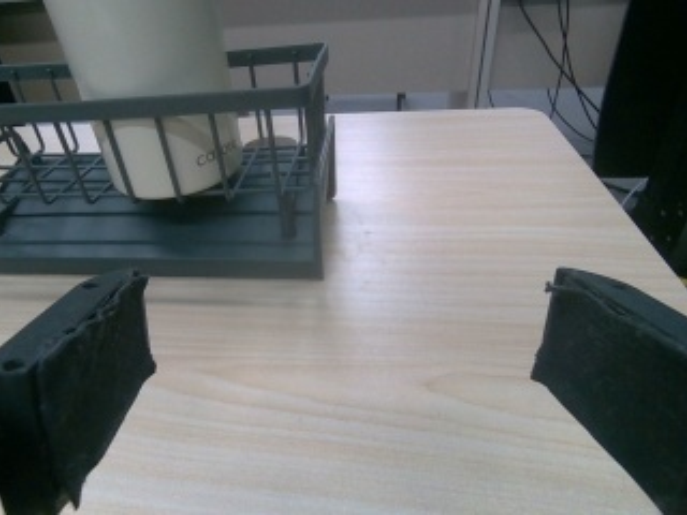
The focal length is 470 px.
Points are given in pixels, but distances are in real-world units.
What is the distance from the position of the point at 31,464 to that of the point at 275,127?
16.87 inches

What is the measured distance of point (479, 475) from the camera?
169 mm

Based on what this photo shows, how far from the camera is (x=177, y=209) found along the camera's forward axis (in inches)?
10.99

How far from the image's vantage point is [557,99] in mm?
1502

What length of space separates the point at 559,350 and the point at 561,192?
0.26 m

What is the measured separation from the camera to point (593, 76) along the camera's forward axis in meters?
1.45

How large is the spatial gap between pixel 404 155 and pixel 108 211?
0.23 meters

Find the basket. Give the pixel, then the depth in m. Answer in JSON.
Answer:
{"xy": [112, 230], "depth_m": 0.272}

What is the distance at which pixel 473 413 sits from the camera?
190 mm

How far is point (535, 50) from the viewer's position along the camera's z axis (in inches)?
56.38

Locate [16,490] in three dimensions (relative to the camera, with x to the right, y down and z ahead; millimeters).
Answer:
(-45, 32, 60)

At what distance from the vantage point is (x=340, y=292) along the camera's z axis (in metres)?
0.25

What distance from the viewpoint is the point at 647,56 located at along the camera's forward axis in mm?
1170

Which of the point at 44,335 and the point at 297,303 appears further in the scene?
the point at 297,303

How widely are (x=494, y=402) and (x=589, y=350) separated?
117mm

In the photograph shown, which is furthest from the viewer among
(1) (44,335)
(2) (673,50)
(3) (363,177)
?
(2) (673,50)

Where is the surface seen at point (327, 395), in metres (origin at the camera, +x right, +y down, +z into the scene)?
(-0.007, 0.059, 0.197)

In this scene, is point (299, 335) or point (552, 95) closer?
point (299, 335)
